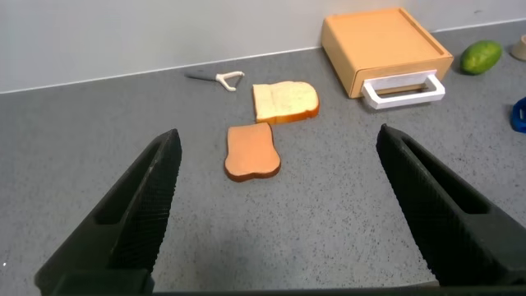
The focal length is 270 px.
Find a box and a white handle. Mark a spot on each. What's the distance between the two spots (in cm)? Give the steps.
Box: at (379, 45), depth ≈ 55.3 cm
White handle: at (421, 77), depth ≈ 52.7 cm
Offset across the image ≈ 10.3 cm
Depth offset = 55.3 - 52.7 = 2.6 cm
Distance = √(offset across the image² + depth offset²) = √(10.3² + 2.6²) = 10.6 cm
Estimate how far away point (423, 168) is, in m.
0.089
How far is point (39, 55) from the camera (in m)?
0.601
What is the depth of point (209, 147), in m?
0.508
